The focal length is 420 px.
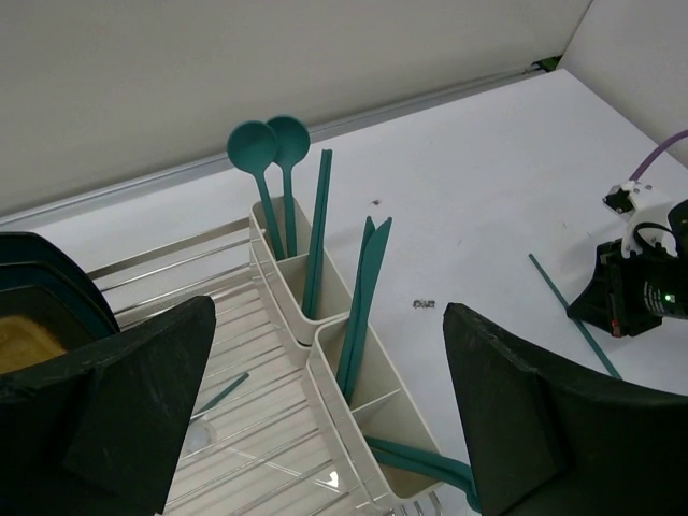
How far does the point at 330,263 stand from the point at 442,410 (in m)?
0.232

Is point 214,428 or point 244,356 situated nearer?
point 214,428

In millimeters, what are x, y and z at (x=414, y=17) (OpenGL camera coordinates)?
(105, 364, -625)

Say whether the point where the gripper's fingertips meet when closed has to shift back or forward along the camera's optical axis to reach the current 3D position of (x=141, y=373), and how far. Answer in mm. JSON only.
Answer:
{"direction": "back", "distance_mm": 51}

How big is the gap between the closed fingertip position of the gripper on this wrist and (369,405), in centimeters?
16.4

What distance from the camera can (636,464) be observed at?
5.5 centimetres

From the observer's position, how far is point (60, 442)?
71 millimetres

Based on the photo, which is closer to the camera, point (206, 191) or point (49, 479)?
point (49, 479)

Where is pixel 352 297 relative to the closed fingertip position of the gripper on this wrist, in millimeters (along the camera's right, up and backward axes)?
(12, -11, -177)

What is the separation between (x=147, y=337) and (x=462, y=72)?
80.7 cm

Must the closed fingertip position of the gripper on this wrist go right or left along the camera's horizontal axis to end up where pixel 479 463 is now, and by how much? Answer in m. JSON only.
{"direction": "right", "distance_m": 0.042}

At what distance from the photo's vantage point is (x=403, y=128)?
700 mm

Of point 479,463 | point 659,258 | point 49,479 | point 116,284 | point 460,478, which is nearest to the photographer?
point 49,479

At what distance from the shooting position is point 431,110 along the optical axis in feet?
2.400

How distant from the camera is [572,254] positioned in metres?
0.590

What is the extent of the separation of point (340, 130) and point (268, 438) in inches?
18.83

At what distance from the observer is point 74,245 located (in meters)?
0.532

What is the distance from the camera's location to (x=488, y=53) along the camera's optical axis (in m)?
0.761

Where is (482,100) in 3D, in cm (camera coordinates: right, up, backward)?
(24.9, 29.1, -75.8)

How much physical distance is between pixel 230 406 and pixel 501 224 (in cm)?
43.7

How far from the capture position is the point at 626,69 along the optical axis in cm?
75.1

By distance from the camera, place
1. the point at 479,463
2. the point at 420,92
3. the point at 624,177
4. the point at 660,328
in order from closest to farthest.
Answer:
the point at 479,463, the point at 660,328, the point at 624,177, the point at 420,92

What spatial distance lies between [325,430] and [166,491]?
261mm

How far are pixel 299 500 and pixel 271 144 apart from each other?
319 millimetres

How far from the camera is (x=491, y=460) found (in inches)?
3.98

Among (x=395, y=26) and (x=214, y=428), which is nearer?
(x=214, y=428)

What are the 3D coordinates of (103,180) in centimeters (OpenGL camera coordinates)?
(-34.5, 11.8, -60.2)
